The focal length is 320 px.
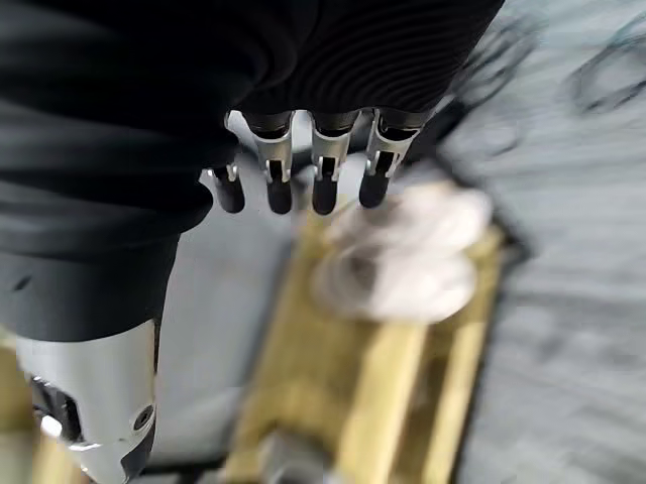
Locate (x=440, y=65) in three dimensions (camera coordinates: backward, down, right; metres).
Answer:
(-0.073, -0.044, 0.030)

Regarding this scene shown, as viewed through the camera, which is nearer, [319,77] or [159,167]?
[159,167]

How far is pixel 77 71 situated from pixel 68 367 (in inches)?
2.03

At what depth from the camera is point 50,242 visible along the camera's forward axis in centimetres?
4.9

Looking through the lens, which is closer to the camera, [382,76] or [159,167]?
[159,167]

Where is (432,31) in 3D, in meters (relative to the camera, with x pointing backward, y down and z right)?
(-0.063, -0.044, 0.024)

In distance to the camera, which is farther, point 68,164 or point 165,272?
point 165,272

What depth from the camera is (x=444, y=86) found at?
83 millimetres

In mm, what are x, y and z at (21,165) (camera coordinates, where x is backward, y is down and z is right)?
(-44, -13, -40)

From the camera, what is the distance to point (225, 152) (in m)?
0.060

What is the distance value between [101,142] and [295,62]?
0.038 metres

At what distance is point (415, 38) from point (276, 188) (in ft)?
0.375

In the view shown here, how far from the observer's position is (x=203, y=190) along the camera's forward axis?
0.064m

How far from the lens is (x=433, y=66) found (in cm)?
7.4

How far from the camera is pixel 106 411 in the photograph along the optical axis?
6.9 centimetres

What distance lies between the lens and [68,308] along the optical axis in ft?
0.184

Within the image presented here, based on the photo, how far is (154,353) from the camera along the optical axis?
75 mm

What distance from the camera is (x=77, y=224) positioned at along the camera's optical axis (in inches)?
1.95

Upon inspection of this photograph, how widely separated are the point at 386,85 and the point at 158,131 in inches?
2.25

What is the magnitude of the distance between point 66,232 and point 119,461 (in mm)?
61

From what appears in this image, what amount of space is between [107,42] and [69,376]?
0.190ft
